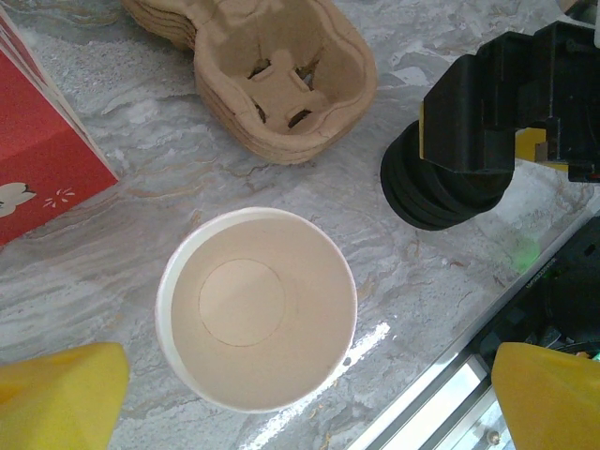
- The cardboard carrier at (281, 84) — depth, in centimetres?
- 27.2cm
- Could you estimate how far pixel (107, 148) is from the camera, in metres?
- 0.262m
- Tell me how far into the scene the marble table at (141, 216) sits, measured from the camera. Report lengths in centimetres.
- 25.9cm
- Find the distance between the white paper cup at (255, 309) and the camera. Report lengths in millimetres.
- 265mm
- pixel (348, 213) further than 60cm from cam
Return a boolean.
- false
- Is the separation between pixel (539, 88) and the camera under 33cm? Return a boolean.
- true
